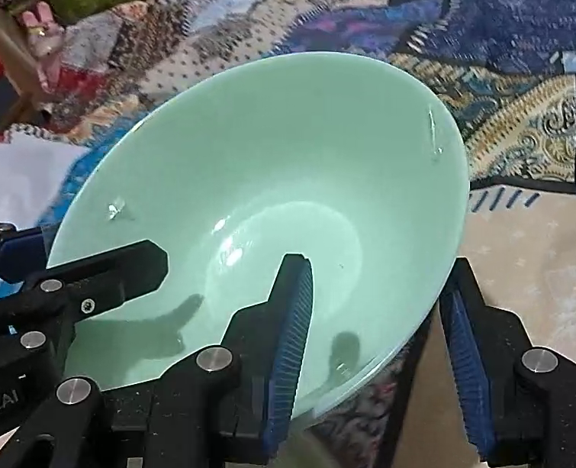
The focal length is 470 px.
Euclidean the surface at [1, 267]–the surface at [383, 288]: 0.136 meters
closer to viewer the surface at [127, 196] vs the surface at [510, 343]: the surface at [510, 343]
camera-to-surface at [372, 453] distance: 0.182 meters
